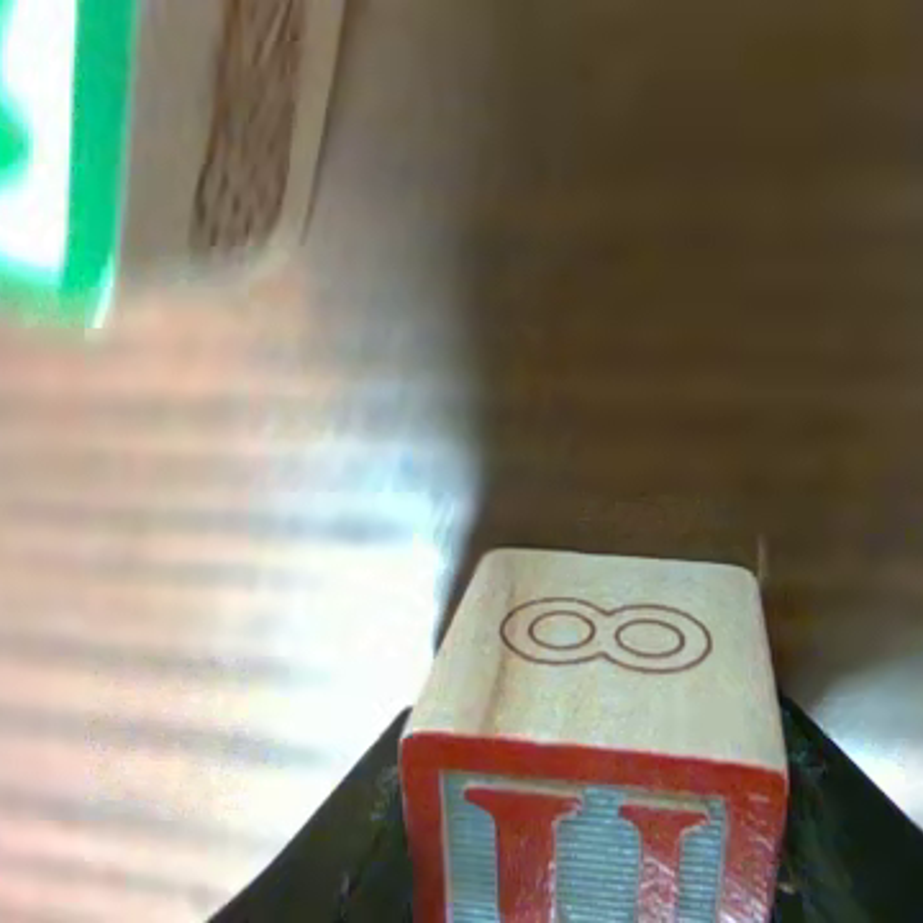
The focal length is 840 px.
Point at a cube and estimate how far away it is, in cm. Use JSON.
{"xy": [590, 744], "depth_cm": 6.5}
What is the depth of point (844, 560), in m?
0.086
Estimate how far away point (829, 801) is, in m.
0.067
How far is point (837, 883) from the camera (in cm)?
6.1
